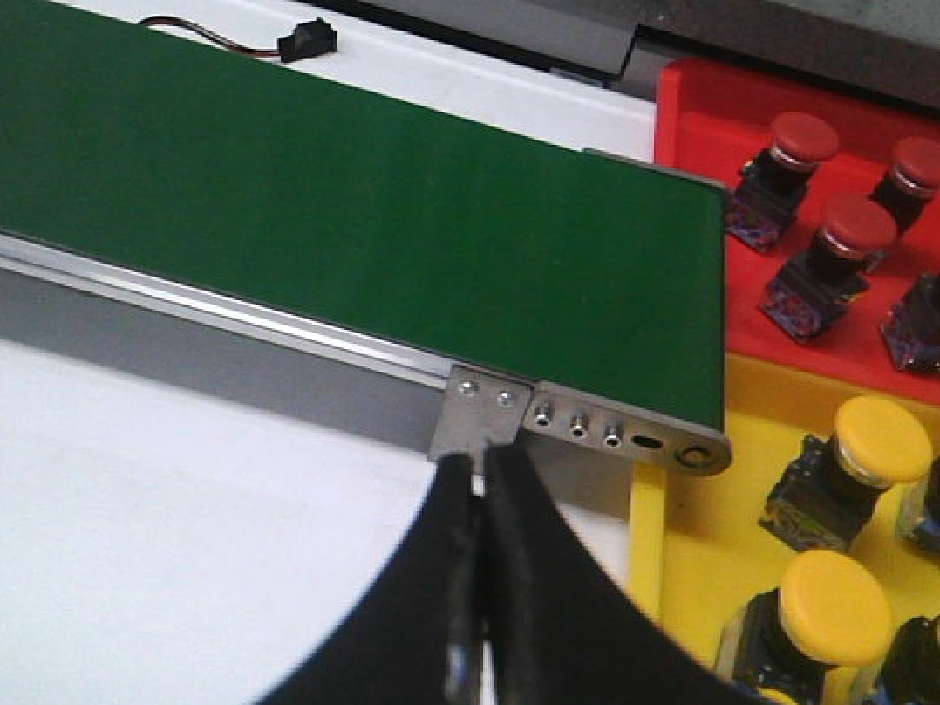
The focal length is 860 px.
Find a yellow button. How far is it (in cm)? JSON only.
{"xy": [834, 609], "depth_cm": 28.5}
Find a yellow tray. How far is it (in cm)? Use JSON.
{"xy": [701, 557], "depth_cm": 37.2}
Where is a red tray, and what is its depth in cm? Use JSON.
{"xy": [717, 110], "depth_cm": 59.1}
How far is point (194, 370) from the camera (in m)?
0.39
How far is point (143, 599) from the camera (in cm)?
32.3
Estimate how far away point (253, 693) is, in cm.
30.8
